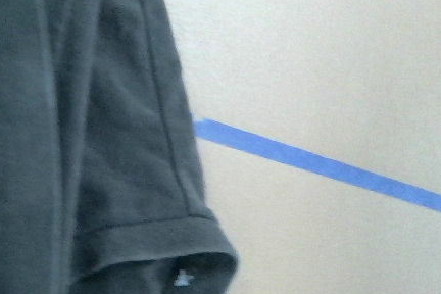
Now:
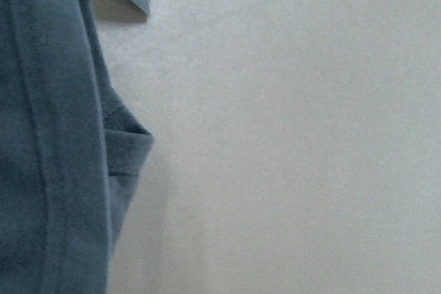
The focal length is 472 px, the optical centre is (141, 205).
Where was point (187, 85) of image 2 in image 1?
out of view
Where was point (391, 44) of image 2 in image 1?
out of view
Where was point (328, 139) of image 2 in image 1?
out of view
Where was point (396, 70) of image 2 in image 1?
out of view
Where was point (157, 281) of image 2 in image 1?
out of view
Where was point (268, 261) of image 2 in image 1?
out of view
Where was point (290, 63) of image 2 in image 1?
out of view
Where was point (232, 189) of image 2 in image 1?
out of view
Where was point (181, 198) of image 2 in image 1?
out of view
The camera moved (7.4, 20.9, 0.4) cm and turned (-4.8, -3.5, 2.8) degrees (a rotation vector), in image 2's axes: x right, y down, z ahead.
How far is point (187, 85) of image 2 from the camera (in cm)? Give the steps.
Same point in image 1: out of view, so can't triangulate
Estimated depth ≈ 19.5 cm
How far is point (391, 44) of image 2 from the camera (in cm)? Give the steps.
Same point in image 1: out of view, so can't triangulate
Estimated depth ≈ 23.7 cm
